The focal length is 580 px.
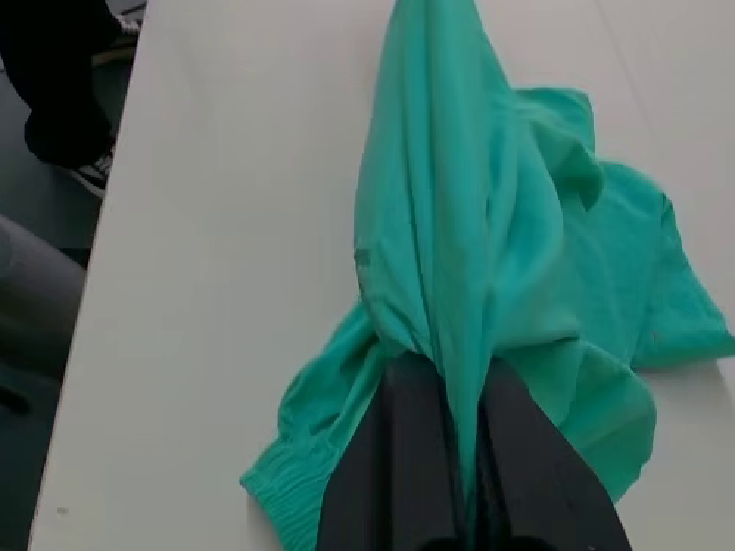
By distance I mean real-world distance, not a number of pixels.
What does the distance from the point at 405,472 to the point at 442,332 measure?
1.13 inches

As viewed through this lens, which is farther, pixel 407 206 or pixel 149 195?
pixel 149 195

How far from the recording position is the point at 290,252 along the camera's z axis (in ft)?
1.06

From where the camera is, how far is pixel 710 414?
0.32 m

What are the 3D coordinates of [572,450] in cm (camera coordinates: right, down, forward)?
(2.5, 2.1, 6.9)

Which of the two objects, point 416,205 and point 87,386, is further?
point 87,386

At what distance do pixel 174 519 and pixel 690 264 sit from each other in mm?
318

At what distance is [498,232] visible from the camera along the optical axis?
0.351 feet

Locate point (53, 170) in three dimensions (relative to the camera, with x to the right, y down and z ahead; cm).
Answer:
(-58.3, -19.5, 109.4)

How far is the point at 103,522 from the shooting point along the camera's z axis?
0.806ft

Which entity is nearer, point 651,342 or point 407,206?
point 407,206

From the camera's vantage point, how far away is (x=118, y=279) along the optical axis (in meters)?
0.31

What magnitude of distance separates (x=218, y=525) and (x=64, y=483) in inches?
2.86

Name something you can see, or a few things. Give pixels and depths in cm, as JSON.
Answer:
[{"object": "cloth", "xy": [476, 218], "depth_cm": 10.0}]

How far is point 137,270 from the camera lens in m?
0.31

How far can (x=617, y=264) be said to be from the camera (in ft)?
1.03

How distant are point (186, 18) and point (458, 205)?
0.38 metres

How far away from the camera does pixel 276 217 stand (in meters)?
0.34
